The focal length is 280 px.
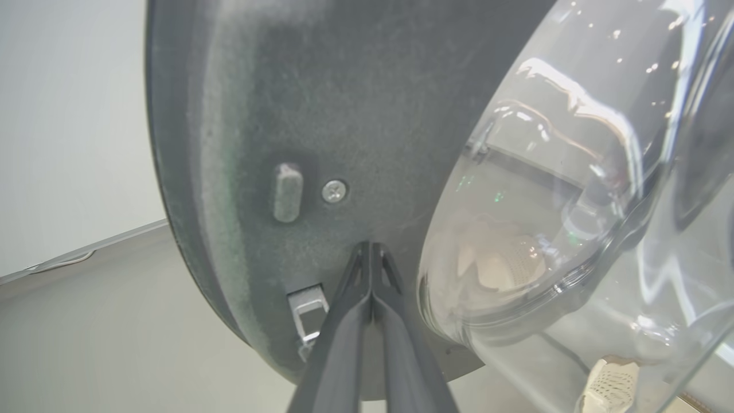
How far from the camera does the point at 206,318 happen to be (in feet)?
1.615

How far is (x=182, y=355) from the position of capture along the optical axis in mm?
441

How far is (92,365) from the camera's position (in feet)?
1.318

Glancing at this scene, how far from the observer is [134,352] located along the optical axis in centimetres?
42.9

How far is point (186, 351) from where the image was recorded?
0.447 m

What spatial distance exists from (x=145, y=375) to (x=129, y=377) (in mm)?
22

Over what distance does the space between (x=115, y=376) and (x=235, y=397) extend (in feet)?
0.598

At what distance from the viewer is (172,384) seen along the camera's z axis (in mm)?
409

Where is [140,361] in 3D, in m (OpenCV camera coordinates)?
(-0.354, 0.223, 0.421)

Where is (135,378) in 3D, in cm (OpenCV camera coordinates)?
(-35.0, 24.0, 40.3)

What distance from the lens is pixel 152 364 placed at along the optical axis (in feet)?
1.385

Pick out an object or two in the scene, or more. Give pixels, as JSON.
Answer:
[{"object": "door", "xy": [344, 86]}]

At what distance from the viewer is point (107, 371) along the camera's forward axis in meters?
0.400

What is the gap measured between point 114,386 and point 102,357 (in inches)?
2.25
